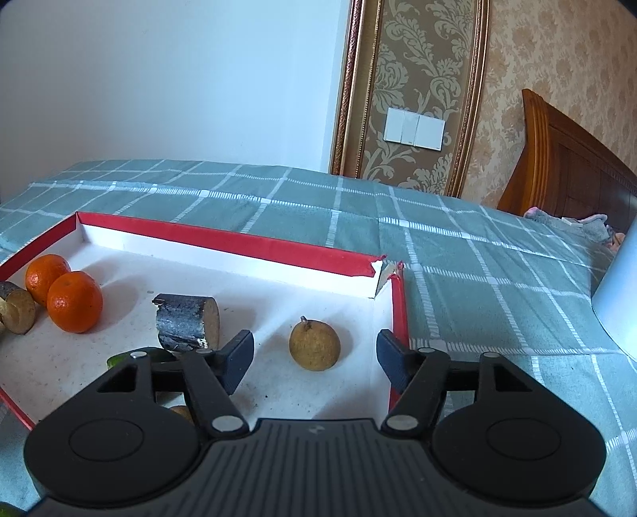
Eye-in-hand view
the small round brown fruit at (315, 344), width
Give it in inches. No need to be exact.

I'd estimate 1 in.

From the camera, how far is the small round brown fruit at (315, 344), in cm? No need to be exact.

Roughly 16 cm from the viewpoint.

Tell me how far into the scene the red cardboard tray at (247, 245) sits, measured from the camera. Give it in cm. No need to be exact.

23 cm or so.

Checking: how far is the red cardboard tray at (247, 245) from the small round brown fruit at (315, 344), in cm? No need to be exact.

About 10 cm apart.

